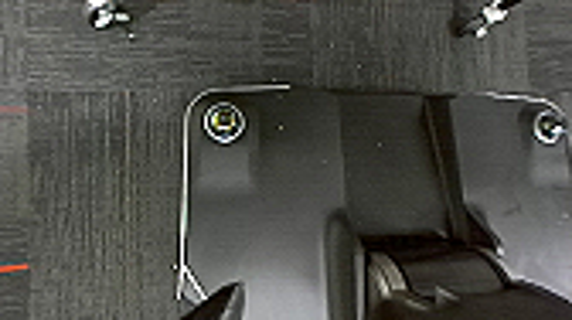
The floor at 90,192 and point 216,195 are 39.1 centimeters apart.
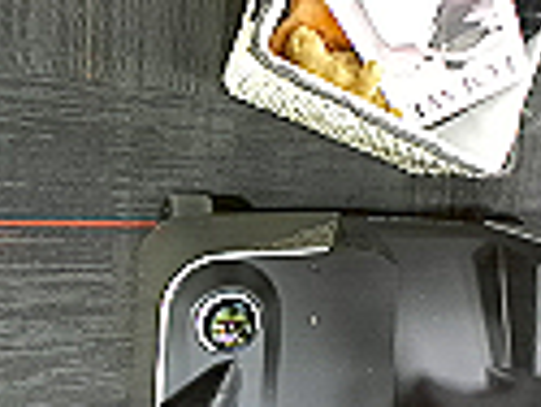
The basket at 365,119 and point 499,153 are 21.3 centimeters apart.
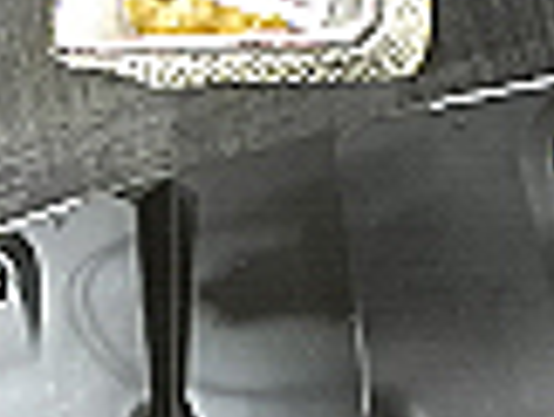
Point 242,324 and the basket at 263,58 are 26.9 centimeters apart.
